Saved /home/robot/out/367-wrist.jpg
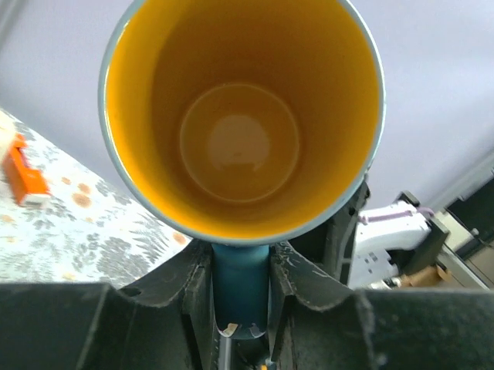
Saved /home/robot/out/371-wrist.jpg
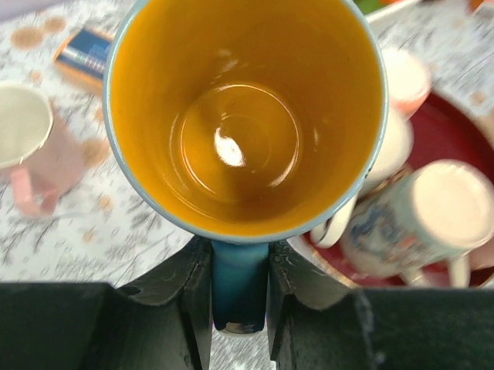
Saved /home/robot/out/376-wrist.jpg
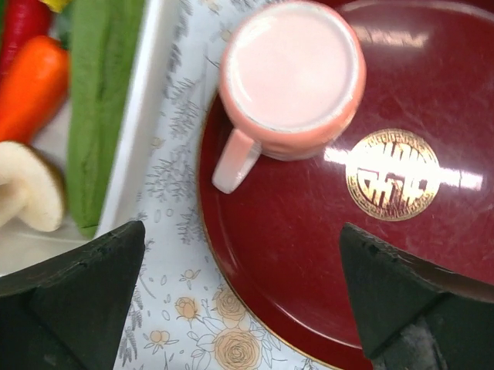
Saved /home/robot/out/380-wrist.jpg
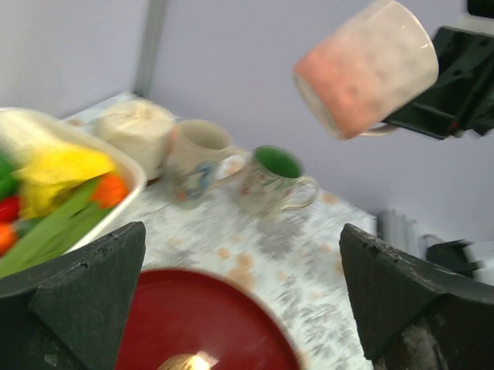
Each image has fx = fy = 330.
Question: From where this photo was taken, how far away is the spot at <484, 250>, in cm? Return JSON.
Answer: {"result_cm": 51.3}

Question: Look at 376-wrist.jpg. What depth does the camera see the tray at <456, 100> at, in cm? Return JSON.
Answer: {"result_cm": 25.4}

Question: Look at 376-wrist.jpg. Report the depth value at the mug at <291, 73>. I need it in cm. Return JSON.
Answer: {"result_cm": 18.1}

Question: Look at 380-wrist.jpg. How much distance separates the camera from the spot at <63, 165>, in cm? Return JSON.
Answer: {"result_cm": 44.2}

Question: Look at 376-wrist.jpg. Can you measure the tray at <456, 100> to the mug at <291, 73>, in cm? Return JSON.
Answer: {"result_cm": 15.5}

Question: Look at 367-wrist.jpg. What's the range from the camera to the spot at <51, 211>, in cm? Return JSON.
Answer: {"result_cm": 57.9}

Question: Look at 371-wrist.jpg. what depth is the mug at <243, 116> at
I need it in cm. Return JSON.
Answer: {"result_cm": 14.7}

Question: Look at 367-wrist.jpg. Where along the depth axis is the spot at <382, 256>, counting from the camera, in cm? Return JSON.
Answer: {"result_cm": 55.7}

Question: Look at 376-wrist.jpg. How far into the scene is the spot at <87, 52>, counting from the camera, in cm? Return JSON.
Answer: {"result_cm": 22.3}

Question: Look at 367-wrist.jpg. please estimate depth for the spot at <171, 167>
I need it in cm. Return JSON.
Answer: {"result_cm": 13.3}

